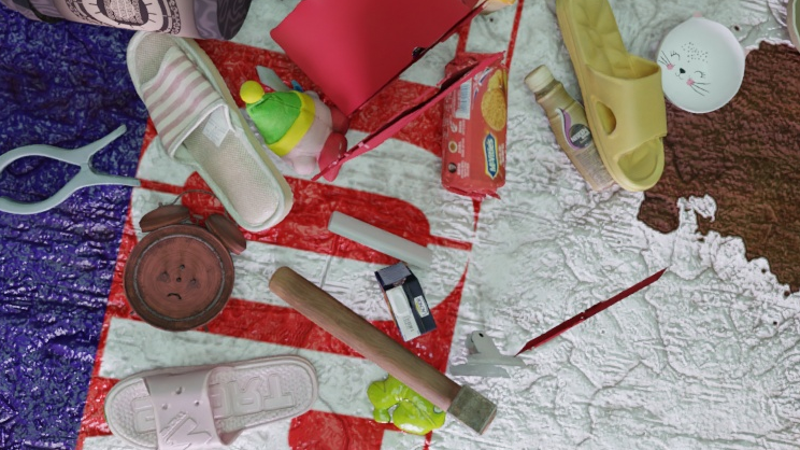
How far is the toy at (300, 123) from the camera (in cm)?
110.7
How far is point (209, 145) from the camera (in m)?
1.059
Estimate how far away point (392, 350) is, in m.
1.099
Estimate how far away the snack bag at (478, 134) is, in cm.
116.5
